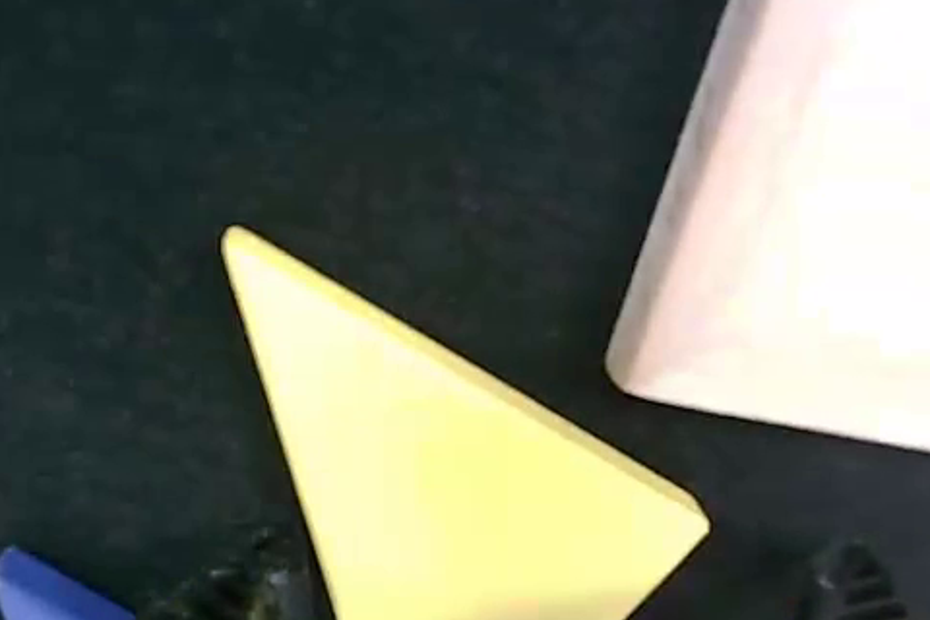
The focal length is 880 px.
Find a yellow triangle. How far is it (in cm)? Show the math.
Location: (442, 560)
Opposite edges: (311, 536), (605, 443)
Span in the image = √((605 − 311)² + (536 − 443)²) = 308 px
Physical span ≈ 3.8 cm
Depth = focal length × physical span ÷ span in the image = 880 × 3.8 ÷ 308 = 10.9 cm
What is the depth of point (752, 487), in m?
0.117
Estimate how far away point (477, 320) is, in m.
0.104
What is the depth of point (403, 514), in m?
0.109
